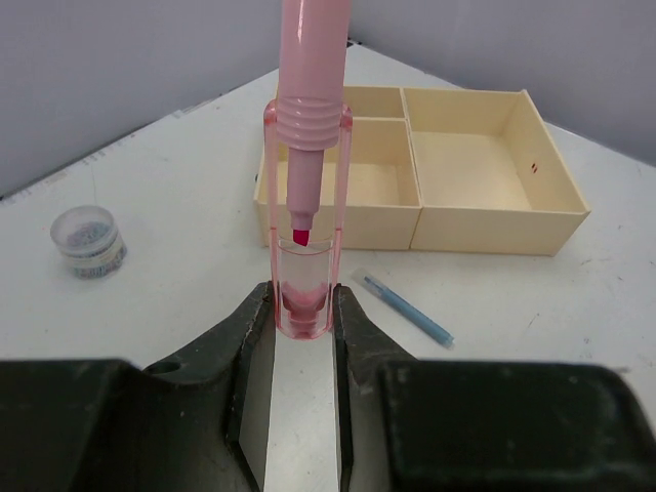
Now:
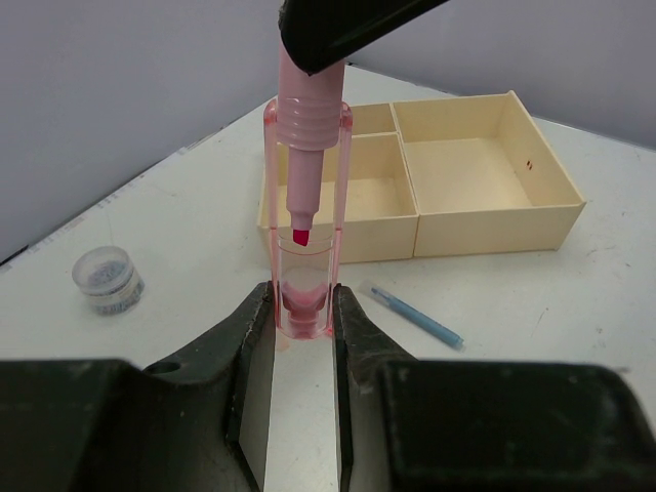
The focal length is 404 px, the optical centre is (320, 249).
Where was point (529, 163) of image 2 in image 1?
[534, 166]
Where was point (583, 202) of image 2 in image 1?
[587, 211]
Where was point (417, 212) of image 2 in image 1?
[420, 204]
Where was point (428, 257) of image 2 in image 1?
[425, 251]
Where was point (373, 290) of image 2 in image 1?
[366, 279]
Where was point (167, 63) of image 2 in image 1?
[170, 17]
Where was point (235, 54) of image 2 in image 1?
[242, 18]
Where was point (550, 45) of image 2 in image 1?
[567, 48]
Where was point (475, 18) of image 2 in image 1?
[494, 11]
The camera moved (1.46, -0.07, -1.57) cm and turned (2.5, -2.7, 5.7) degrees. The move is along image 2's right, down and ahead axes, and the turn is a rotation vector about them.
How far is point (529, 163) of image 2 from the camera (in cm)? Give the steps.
Match in image 1: (534, 166)
Lens distortion: small
Without the rotation = (534, 166) rotated by (-2.5, 2.7, -5.7) degrees = (548, 160)
Parallax in x = 548 - 529 = 19 px
Pixels from centre = 548 - 320 = 228 px
Depth = (focal length × move right - pixels from centre × move ahead) / parallax = (404 × 1.46 - 228 × (-1.57)) / 19 = (589.84 - (-357.96)) / 19 = 947.8 / 19 = 49.9 cm
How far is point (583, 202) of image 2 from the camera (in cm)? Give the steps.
Match in image 1: (587, 211)
Lens distortion: small
Without the rotation = (587, 211) rotated by (-2.5, 2.7, -5.7) degrees = (609, 200)
Parallax in x = 609 - 583 = 26 px
Pixels from centre = 609 - 320 = 289 px
Depth = (focal length × move right - pixels from centre × move ahead) / parallax = (404 × 1.46 - 289 × (-1.57)) / 26 = (589.84 - (-453.73)) / 26 = 1043.57 / 26 = 40.1 cm
